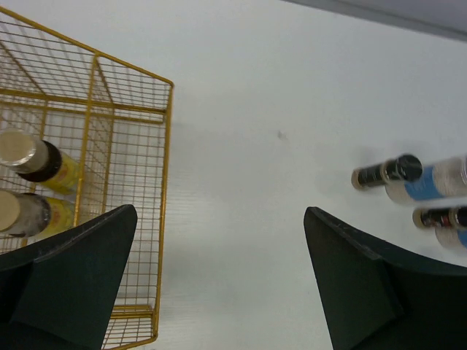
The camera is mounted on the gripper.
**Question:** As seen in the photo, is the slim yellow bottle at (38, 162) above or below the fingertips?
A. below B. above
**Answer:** B.

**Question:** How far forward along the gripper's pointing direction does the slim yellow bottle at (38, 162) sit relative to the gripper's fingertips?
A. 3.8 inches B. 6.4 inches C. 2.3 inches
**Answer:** C.

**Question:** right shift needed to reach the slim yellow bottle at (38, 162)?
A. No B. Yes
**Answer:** A.

